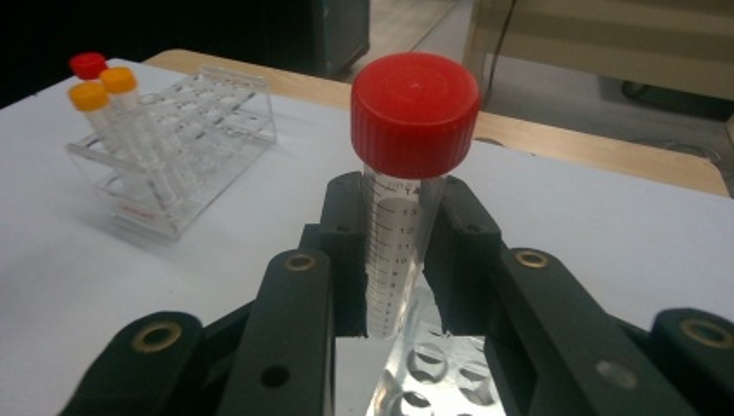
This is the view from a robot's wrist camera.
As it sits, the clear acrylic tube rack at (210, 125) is 100 mm tall.
